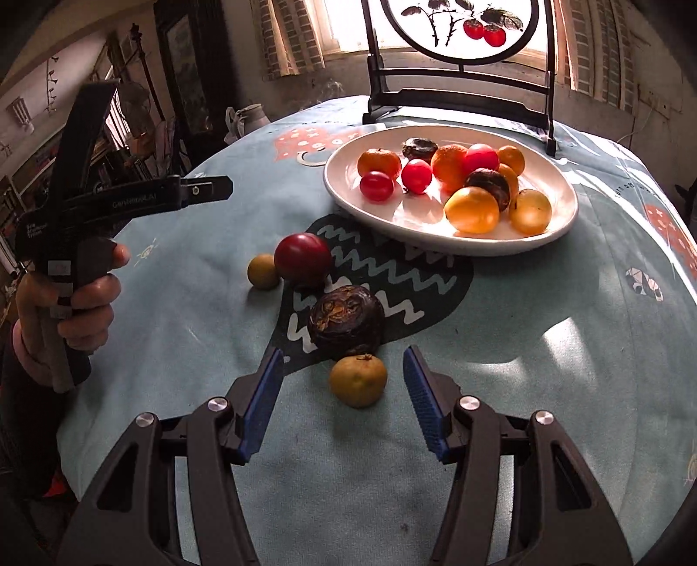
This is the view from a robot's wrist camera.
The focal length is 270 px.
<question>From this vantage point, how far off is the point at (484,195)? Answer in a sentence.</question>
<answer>The depth is 6.6 inches.</answer>
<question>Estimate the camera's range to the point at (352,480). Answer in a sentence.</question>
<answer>The depth is 4.1 inches.</answer>
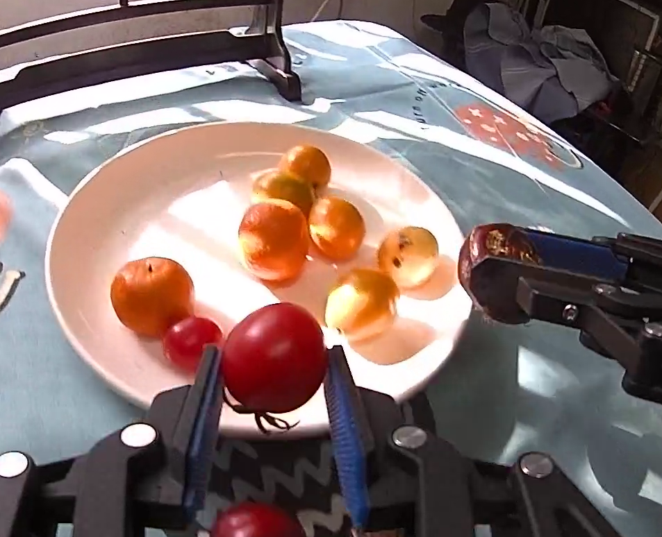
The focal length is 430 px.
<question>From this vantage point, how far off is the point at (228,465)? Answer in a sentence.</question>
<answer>The depth is 7.1 inches.</answer>
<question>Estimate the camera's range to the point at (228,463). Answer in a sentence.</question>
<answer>The depth is 7.2 inches.</answer>
